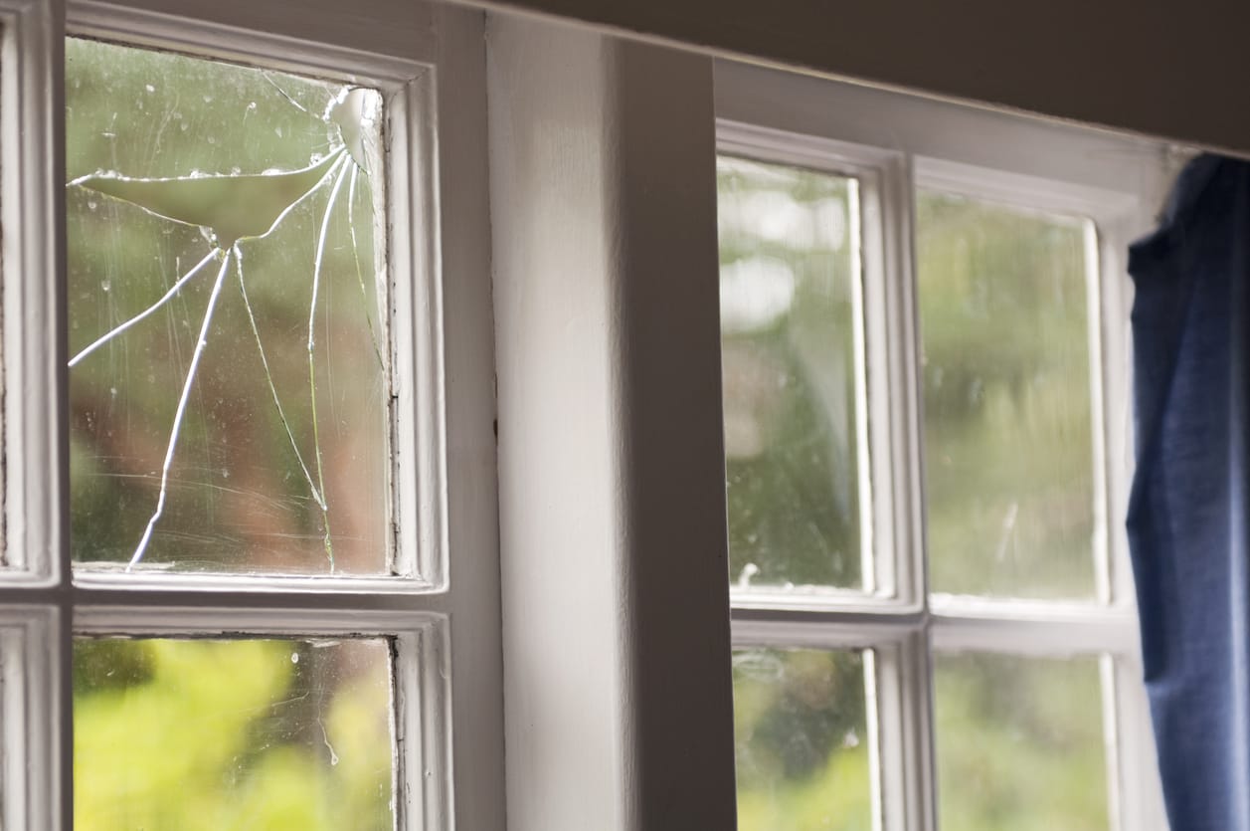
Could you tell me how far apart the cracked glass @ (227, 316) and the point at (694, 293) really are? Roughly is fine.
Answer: 26 cm
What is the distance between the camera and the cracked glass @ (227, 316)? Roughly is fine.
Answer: 119 cm
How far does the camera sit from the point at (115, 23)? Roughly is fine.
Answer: 116 cm
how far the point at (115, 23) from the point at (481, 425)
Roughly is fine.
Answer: 30 cm
